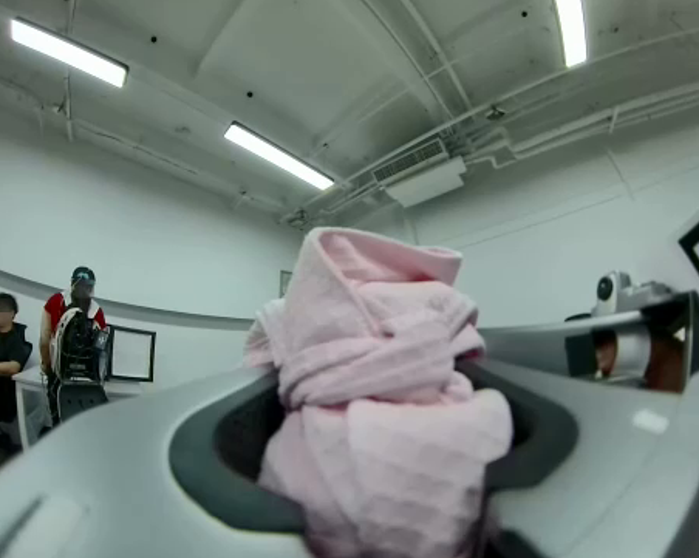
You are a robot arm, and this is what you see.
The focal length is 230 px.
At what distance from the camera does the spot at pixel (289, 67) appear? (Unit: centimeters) 154.5 cm.
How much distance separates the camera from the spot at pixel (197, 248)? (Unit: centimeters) 255.7 cm.
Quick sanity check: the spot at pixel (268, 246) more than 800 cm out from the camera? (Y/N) N.
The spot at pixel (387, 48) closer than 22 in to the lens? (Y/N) N.
